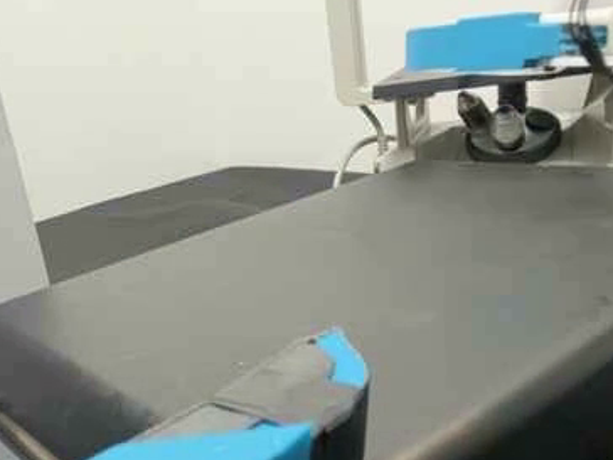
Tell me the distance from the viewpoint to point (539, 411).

7.7 in, roughly.

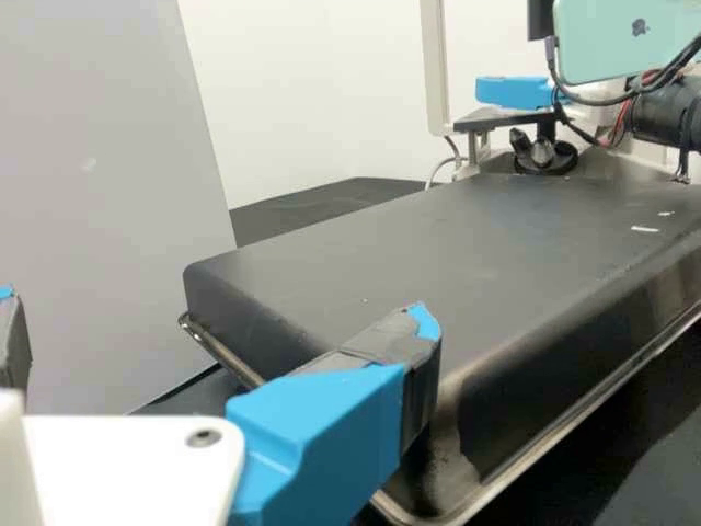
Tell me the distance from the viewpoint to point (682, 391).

11.3 in, roughly.

